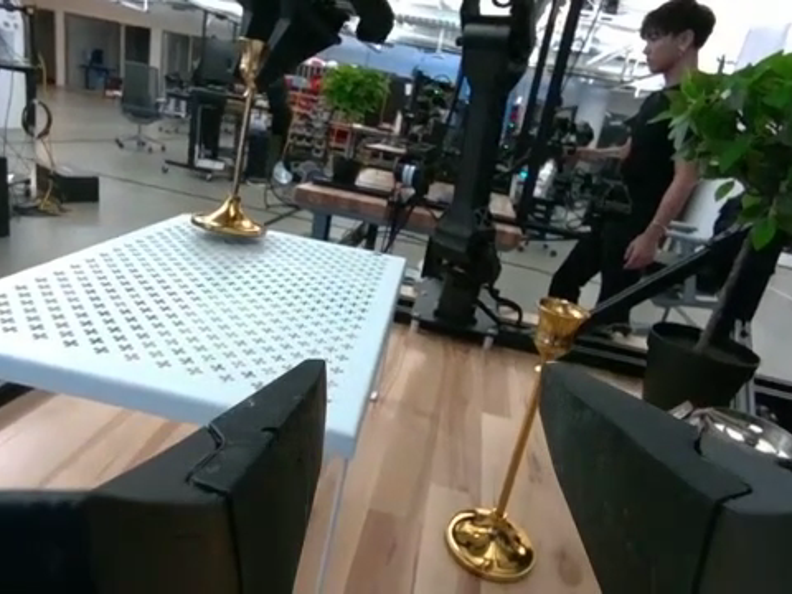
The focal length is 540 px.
In the gripper's camera frame, the direction toward the slim gold candlestick at x=490, y=546 is down.
Compared with the fingertips, the slim gold candlestick at x=490, y=546 sits off to the side by six centimetres right.
The fingertips would draw level with the slim gold candlestick at x=490, y=546 after a forward move of twenty-one centimetres.
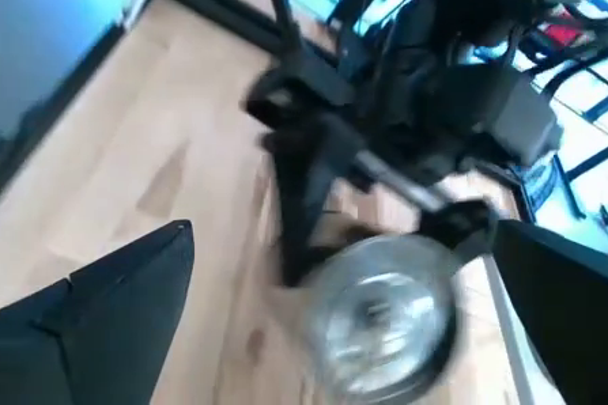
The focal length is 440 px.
In the gripper's camera frame, the direction toward the cylindrical holder at x=365, y=315 is down.
Compared with the fingertips, the cylindrical holder at x=365, y=315 sits off to the side by one centimetre right.
The fingertips would draw level with the cylindrical holder at x=365, y=315 after a forward move of five centimetres.
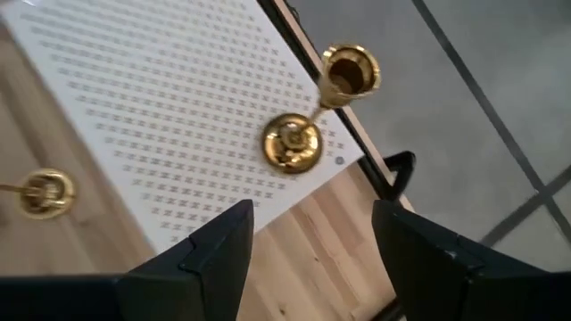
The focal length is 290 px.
Compared with the fingertips, the gold candlestick at x=292, y=141 sits off to the side by one centimetre left.
The fingertips would draw level with the gold candlestick at x=292, y=141 after a forward move of nineteen centimetres.
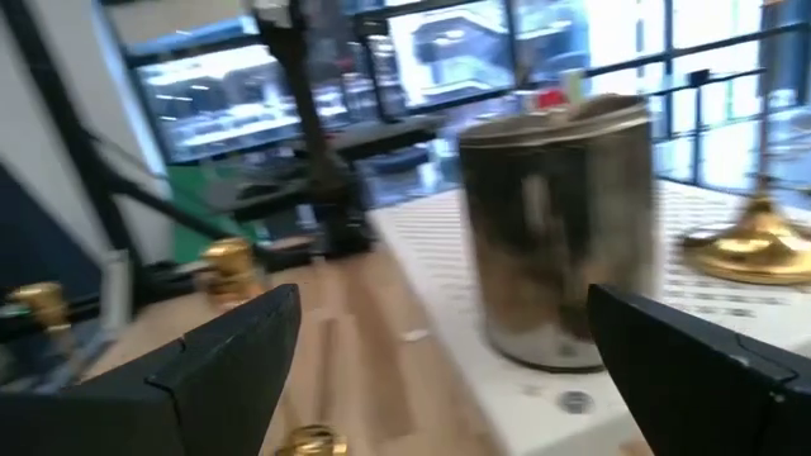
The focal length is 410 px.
Compared with the fingertips, the gold candlestick at x=753, y=251 sits off to the side by fifteen centimetres right.
The fingertips would draw level with the gold candlestick at x=753, y=251 after a forward move of eight centimetres.
